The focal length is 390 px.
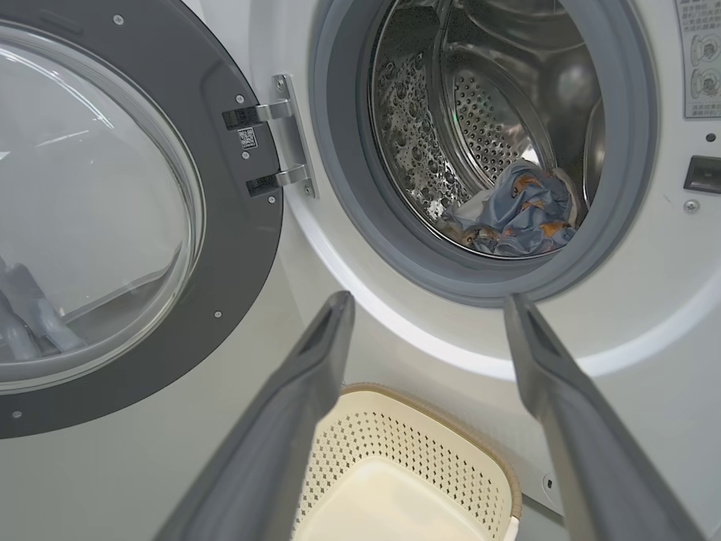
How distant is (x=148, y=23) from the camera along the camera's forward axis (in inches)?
12.35

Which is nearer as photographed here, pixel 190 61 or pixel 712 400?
pixel 712 400

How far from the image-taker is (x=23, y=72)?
0.284m

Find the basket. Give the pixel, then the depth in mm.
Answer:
[414,447], 504 mm

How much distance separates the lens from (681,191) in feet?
0.680

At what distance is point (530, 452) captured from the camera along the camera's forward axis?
39.8cm

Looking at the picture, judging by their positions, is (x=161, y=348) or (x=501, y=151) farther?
(x=501, y=151)

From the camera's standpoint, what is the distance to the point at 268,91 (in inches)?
15.58

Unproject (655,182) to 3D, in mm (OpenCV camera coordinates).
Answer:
(184, -55, 216)

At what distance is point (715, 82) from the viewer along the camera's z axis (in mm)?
173

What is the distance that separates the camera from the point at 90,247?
346mm

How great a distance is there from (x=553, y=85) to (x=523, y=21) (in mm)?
96

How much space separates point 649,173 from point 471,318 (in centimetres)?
21.5

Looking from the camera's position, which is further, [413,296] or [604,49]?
[413,296]

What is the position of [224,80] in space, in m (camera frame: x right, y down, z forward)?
(-0.123, -0.171, 0.360)

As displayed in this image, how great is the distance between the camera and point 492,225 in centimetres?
45.1

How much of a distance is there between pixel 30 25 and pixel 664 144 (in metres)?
0.425

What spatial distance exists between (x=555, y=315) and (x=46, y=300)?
16.71 inches
